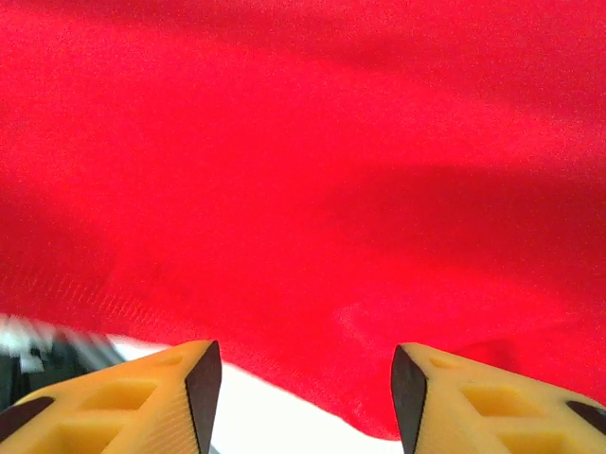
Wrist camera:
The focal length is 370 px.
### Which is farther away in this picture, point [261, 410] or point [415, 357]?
point [261, 410]

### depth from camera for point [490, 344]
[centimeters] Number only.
20

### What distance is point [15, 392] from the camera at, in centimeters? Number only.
40

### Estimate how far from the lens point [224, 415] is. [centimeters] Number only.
32

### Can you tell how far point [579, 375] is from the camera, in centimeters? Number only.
18

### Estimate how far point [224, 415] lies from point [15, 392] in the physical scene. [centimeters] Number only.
26

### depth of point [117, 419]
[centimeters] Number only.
6

